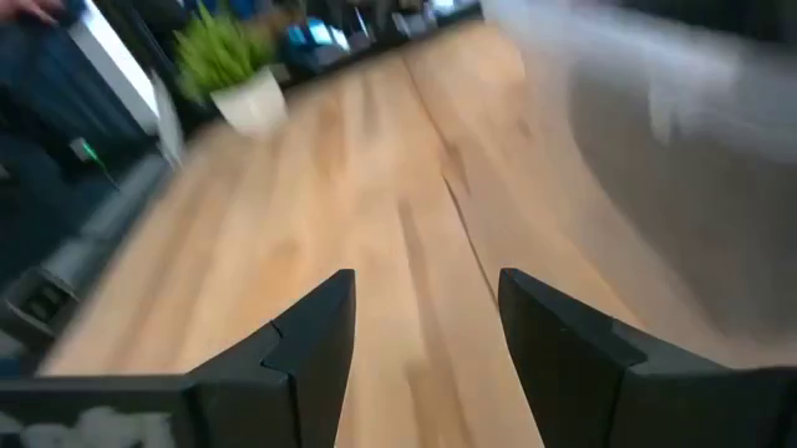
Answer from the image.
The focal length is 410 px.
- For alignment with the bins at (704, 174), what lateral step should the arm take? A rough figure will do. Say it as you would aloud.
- right by nineteen centimetres
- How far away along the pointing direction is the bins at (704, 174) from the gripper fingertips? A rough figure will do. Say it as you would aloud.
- sixteen centimetres
